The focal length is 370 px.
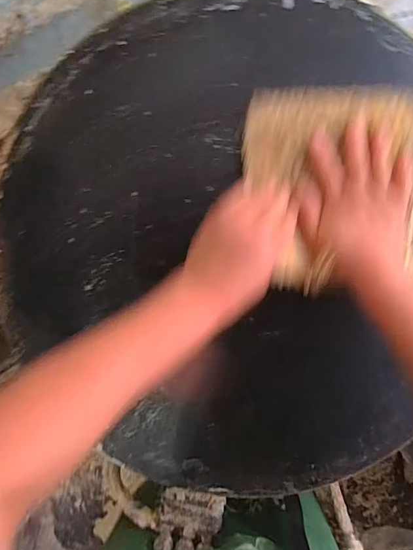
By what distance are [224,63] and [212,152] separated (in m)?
0.104

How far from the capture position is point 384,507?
4.215 ft

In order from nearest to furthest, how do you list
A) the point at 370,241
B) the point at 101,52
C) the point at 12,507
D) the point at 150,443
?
the point at 12,507, the point at 370,241, the point at 101,52, the point at 150,443

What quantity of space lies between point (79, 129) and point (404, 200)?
0.386m

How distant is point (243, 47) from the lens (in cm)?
39.3

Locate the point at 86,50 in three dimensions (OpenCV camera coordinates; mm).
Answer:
(-148, -279, 426)

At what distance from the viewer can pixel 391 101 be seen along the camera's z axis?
14.91 inches

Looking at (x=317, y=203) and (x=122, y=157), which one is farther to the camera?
(x=122, y=157)

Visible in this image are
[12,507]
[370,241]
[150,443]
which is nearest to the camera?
[12,507]

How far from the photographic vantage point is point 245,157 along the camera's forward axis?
0.401 meters

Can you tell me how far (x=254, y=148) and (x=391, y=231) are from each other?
0.564ft

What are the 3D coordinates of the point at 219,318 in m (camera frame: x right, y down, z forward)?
(0.013, 0.035, 0.332)

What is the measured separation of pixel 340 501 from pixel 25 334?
1.808ft

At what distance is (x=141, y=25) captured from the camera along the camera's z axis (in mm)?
408

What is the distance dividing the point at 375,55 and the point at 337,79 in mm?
49

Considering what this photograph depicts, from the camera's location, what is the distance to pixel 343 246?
0.367 meters

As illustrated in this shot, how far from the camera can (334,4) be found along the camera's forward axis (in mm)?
377

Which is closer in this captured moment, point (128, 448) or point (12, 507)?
point (12, 507)

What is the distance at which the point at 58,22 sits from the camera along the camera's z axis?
870mm

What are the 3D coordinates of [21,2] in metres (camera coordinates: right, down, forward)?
(-0.420, -0.626, 0.779)

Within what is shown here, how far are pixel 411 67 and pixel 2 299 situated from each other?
1.871ft

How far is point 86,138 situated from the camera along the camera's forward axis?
17.17 inches

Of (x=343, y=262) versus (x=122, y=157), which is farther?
(x=122, y=157)
